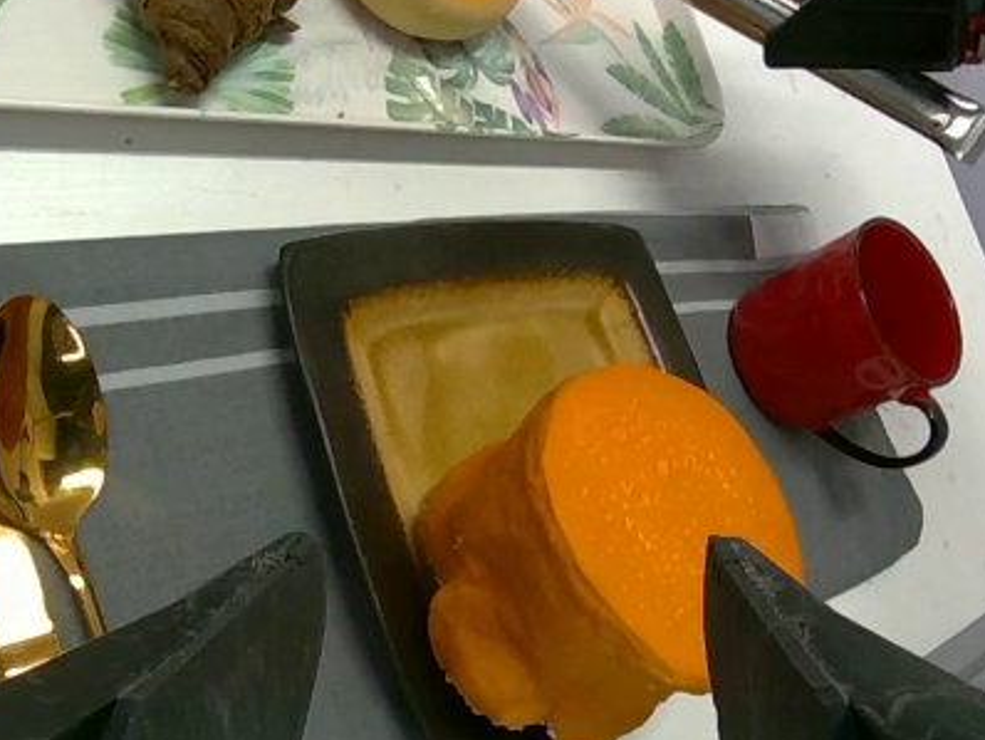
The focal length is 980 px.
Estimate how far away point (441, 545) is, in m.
0.322
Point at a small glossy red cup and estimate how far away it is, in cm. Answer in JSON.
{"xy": [847, 332], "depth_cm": 45.8}
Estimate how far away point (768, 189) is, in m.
0.588
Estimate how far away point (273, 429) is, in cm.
33.4
